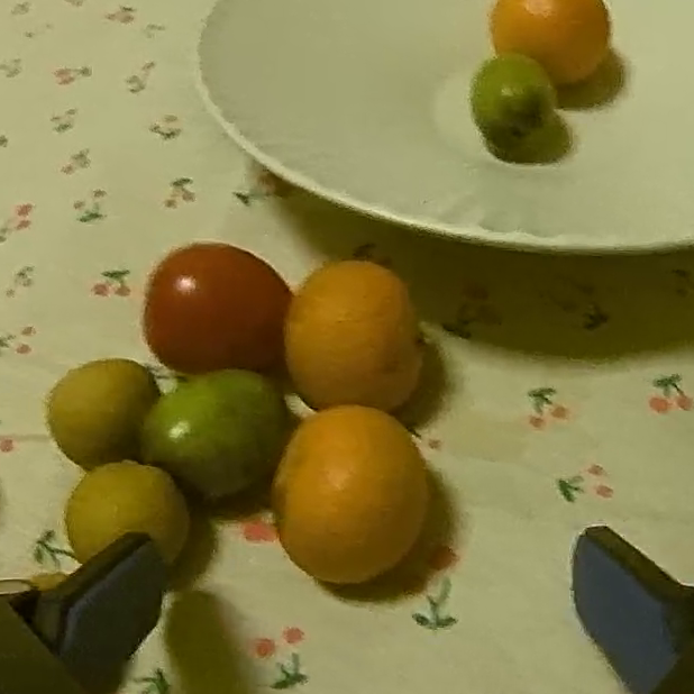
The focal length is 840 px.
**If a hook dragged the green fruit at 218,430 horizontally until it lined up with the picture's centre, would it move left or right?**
Right

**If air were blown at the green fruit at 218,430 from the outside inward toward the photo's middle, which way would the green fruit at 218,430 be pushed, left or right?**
Right

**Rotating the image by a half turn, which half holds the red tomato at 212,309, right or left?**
Right

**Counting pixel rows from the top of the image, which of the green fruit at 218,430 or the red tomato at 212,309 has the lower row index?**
The red tomato

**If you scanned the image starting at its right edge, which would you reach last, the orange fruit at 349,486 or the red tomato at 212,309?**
The red tomato

